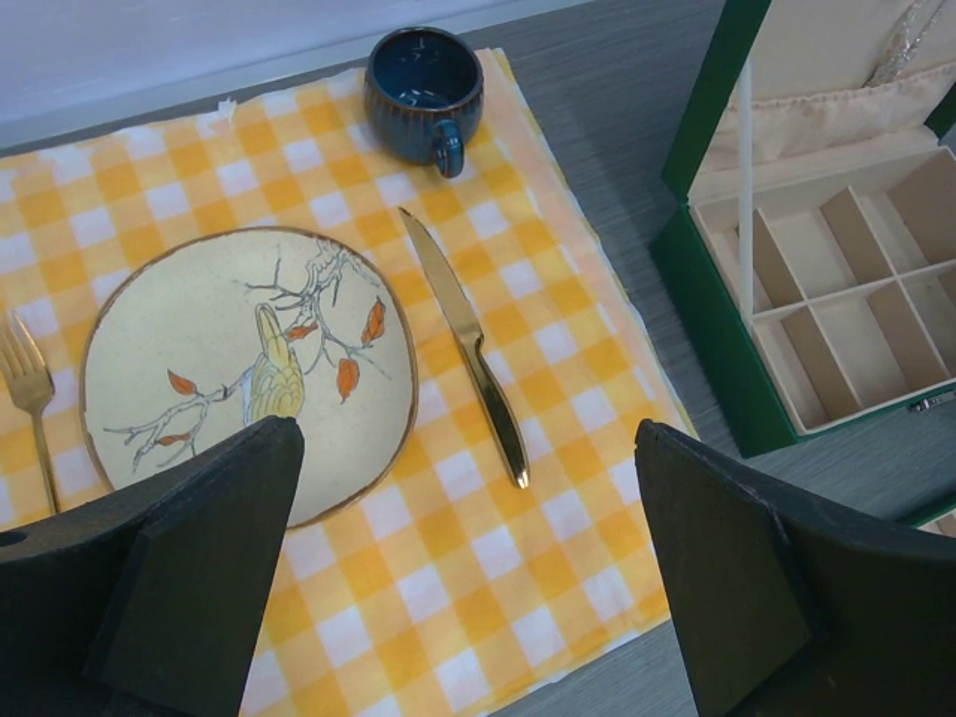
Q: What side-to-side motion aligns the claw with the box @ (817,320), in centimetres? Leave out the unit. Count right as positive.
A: +23.9
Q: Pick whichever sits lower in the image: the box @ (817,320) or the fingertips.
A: the fingertips
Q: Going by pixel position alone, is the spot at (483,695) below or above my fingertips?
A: below
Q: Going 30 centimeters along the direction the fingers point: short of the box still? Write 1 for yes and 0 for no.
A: 0
